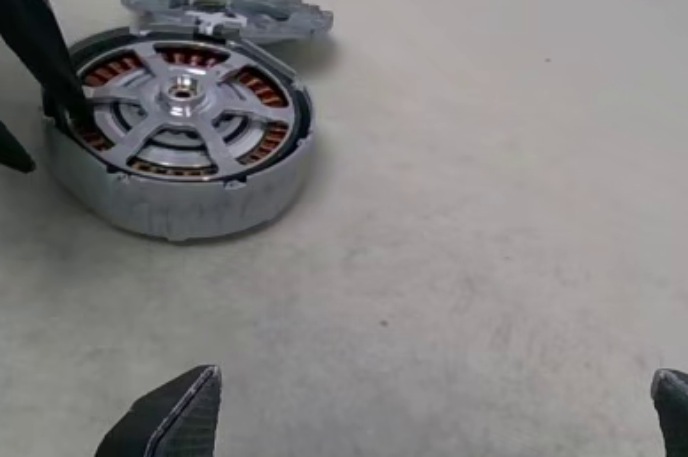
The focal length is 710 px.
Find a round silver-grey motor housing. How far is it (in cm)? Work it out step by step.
Location: (192, 146)
Opposite edges: (48, 135), (312, 135)
Size in pixels = 312 - 48 = 264 px
True size ≈ 8.4 cm
Distance = focal length * true size / size in pixels = 710 * 8.4 / 264 = 22.6 cm
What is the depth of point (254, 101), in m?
0.245
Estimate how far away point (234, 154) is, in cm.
23.0
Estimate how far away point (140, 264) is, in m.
0.216
